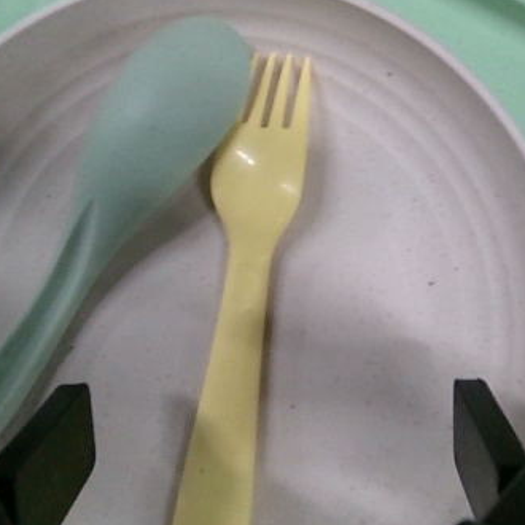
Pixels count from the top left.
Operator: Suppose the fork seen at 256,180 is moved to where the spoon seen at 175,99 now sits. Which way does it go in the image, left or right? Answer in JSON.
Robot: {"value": "left"}
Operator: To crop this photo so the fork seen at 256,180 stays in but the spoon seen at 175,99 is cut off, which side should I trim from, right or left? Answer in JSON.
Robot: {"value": "left"}
